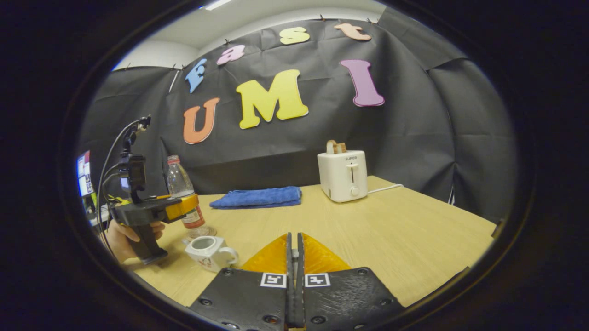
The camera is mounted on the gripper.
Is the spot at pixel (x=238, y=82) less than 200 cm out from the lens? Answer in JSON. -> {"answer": true}
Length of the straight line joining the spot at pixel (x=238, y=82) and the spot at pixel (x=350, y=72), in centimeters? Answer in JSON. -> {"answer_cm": 62.7}
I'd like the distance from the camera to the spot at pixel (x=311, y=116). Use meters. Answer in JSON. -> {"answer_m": 0.616}
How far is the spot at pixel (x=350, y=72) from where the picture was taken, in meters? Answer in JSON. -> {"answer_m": 0.509}
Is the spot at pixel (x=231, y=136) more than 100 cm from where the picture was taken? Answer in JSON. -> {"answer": false}
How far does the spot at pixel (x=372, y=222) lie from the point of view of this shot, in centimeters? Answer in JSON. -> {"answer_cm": 26.7}
